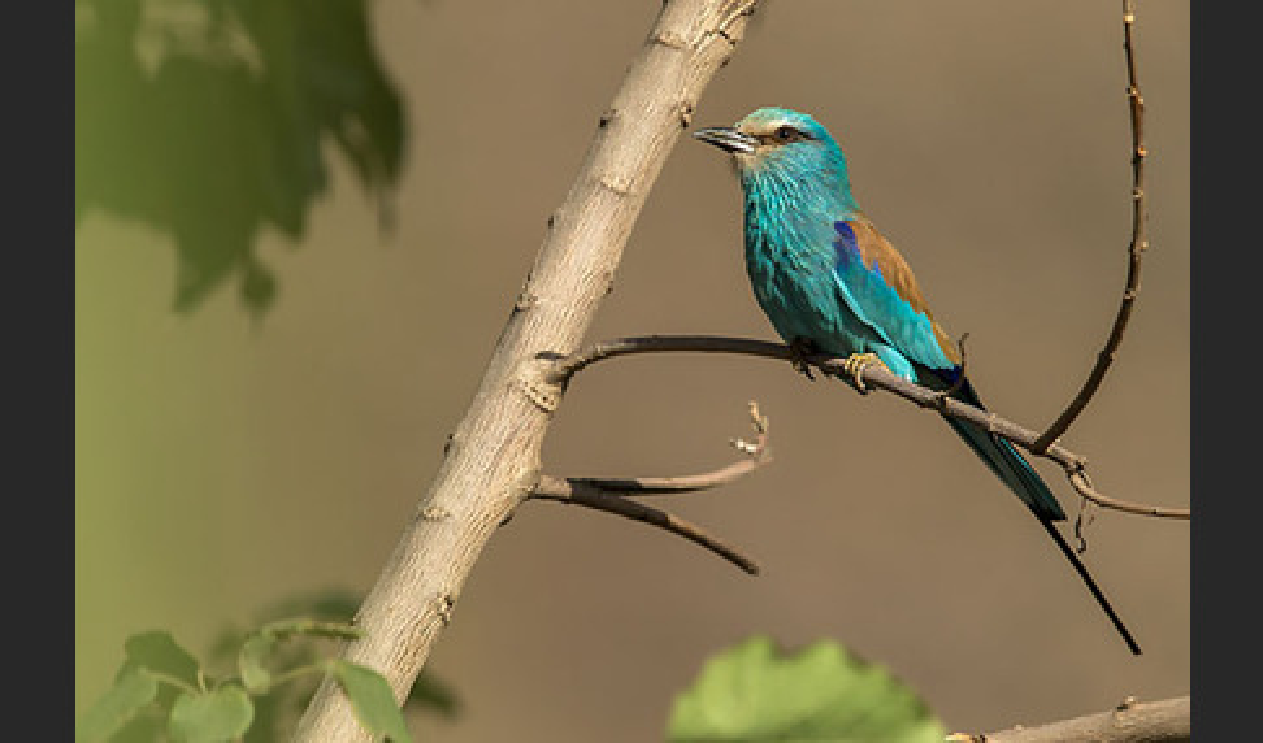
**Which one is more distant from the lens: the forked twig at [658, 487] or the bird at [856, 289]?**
the bird

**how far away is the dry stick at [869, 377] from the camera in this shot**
946 millimetres

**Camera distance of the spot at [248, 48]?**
889 millimetres

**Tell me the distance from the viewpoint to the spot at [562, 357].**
977 millimetres

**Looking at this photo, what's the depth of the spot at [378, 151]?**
948 millimetres

